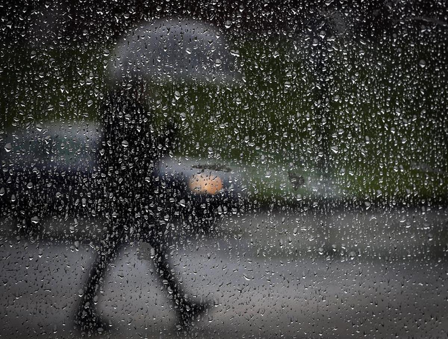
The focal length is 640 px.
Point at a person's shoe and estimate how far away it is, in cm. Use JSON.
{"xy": [90, 320], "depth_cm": 434.4}
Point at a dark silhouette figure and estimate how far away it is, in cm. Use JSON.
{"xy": [131, 201], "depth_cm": 435.8}
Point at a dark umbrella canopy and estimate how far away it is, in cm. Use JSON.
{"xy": [172, 54], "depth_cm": 438.8}
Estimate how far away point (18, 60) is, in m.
4.306
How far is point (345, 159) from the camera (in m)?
4.515
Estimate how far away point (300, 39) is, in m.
4.472
